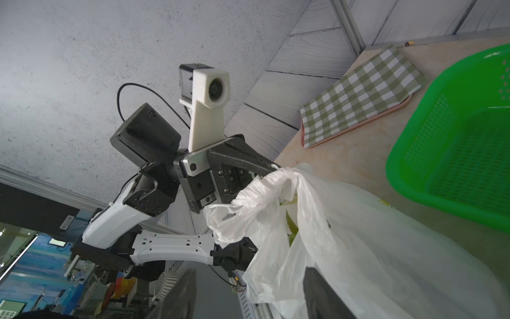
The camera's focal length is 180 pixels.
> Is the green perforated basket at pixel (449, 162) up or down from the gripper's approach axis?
It's down.
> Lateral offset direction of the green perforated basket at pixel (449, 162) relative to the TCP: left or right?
Should be right.
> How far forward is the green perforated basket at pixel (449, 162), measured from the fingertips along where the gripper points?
233 mm in the pointing direction.
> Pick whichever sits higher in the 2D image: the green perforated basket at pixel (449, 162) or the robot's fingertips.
The green perforated basket at pixel (449, 162) is higher in the 2D image.
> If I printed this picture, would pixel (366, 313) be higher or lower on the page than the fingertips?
In the picture, pixel (366, 313) appears lower than the fingertips.
